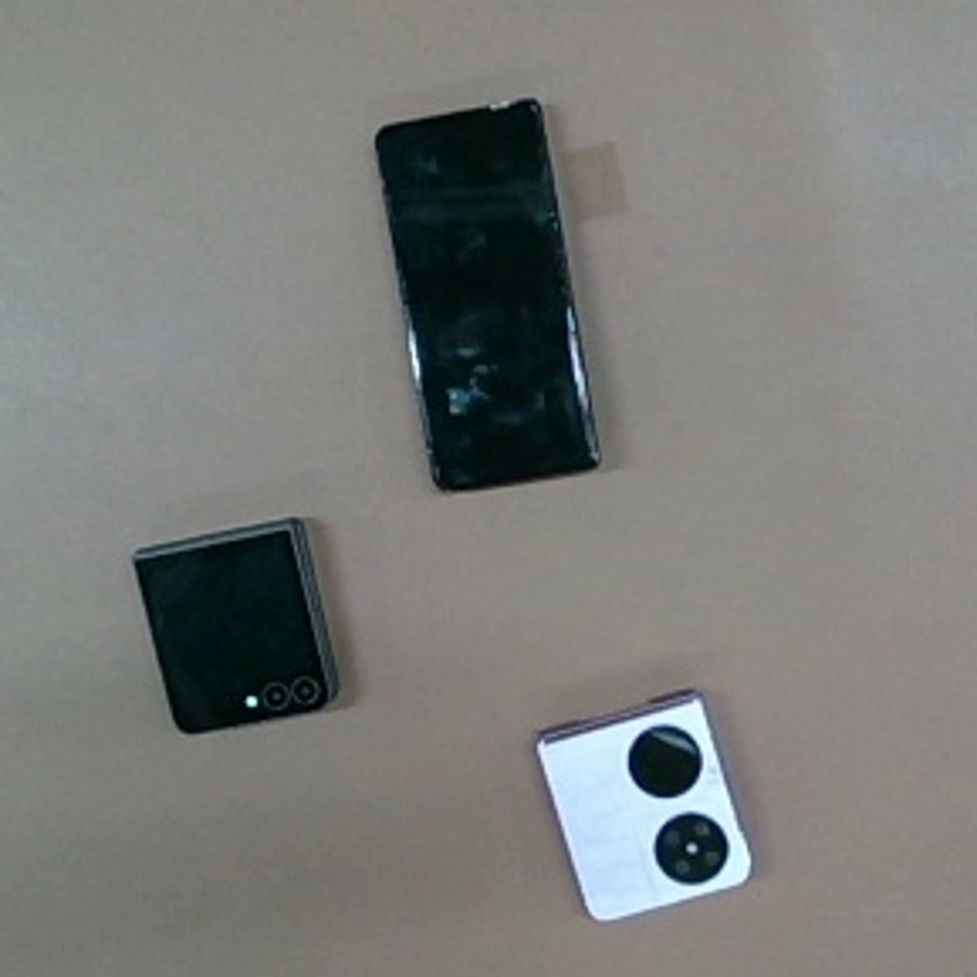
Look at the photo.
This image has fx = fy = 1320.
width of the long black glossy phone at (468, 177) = 7.1 centimeters.
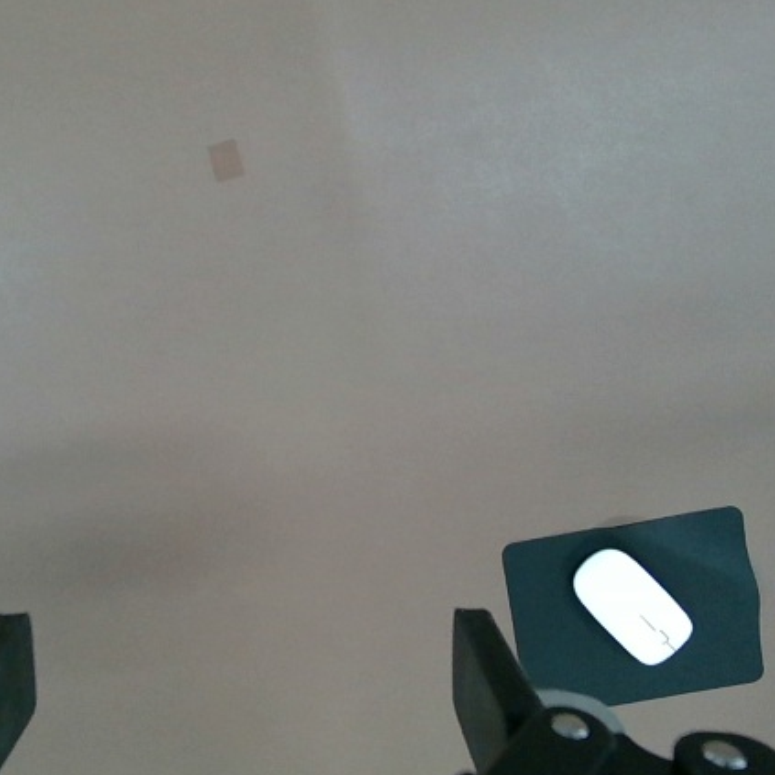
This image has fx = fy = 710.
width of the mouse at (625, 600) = 5.8 centimeters.
